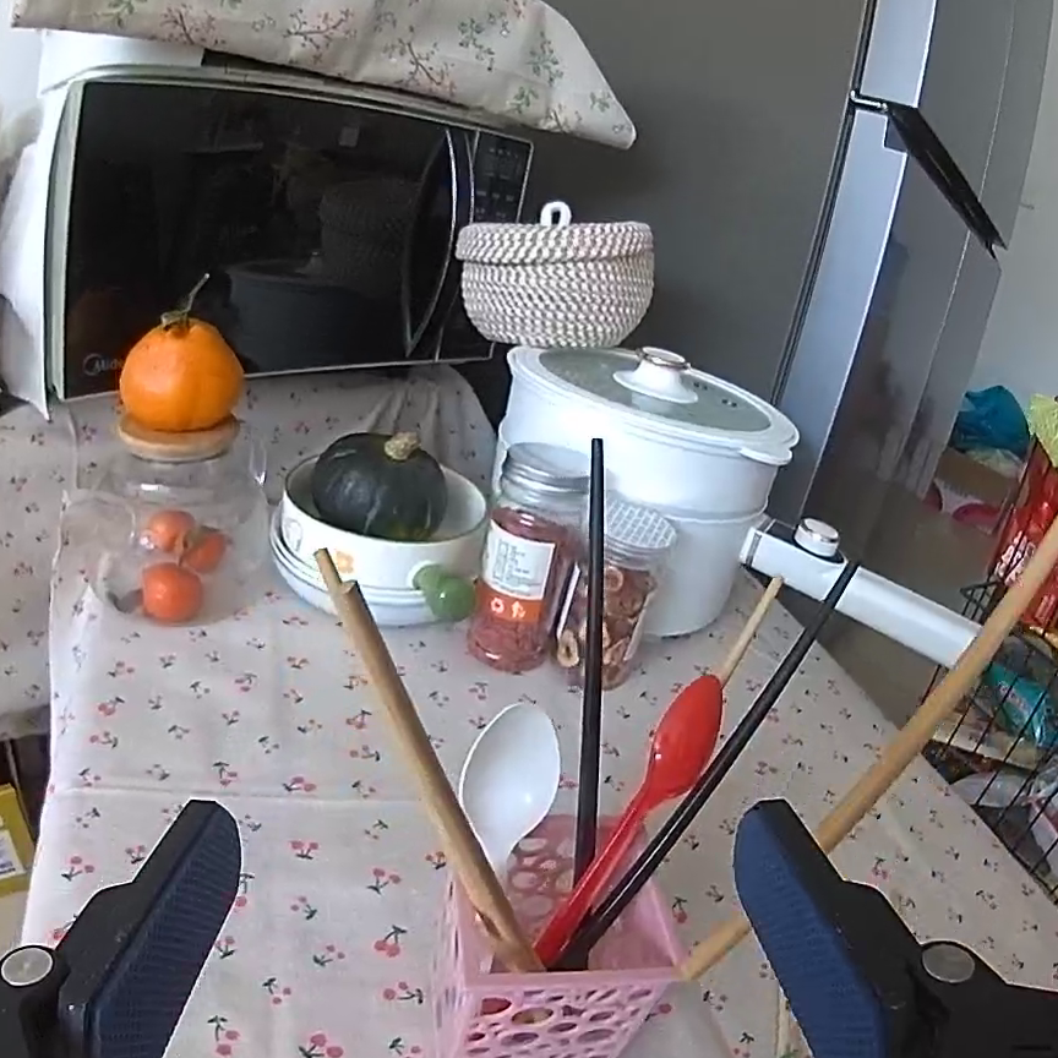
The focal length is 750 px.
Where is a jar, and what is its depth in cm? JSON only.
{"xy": [530, 550], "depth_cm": 48.5}
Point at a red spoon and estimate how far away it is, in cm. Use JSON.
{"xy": [687, 732], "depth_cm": 25.6}
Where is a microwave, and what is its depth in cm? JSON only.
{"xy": [285, 201], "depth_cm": 53.8}
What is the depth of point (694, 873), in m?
0.40
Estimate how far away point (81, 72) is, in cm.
37.5
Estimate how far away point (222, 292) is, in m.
0.55
